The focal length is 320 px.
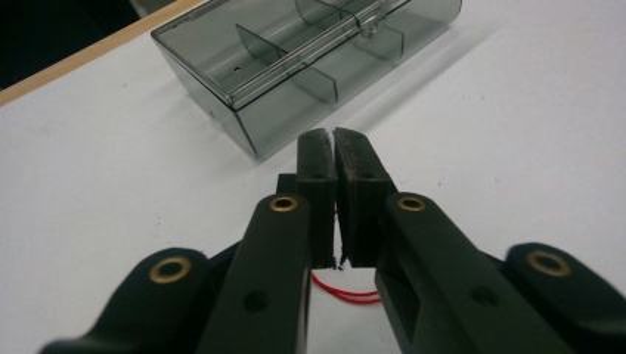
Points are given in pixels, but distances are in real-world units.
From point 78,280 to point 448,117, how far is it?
221 mm

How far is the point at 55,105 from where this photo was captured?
28.6cm

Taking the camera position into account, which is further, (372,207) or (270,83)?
(270,83)

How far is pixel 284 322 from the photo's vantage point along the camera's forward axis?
0.153 ft

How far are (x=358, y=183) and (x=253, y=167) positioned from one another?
0.119 m

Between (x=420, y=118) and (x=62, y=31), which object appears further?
(x=62, y=31)

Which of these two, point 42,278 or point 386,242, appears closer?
point 386,242

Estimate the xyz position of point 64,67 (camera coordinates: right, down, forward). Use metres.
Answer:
(-0.297, -0.132, 0.378)

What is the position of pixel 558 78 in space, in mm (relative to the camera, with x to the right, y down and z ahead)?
(144, -58, 186)

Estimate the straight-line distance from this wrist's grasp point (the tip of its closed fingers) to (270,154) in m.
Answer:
0.094

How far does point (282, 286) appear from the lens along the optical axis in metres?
0.053

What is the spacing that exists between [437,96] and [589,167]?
0.085 m

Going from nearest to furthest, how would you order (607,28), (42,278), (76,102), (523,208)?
(523,208) < (42,278) < (607,28) < (76,102)

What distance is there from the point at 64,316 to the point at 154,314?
15.2 centimetres

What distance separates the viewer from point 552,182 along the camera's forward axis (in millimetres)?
149

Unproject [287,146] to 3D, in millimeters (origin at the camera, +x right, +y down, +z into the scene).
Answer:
(-16, -19, 197)

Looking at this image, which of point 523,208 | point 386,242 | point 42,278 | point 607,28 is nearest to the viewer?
point 386,242

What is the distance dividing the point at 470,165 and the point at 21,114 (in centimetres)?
37.1

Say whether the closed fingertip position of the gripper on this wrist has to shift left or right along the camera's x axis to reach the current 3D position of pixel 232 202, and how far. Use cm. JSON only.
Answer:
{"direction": "left", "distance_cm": 5.0}

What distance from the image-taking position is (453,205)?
151 millimetres

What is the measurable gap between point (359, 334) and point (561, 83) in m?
0.181

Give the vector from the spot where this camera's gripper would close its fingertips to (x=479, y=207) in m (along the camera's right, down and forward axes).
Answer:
(0.072, 0.018, 0.041)

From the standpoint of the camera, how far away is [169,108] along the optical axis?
24.8cm

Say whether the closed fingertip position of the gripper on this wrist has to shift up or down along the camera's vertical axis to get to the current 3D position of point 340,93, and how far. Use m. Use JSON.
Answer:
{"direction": "up", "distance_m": 0.048}

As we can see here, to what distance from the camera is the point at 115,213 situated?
0.192 m

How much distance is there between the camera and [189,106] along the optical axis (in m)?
0.244

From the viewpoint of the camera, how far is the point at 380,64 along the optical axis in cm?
20.9
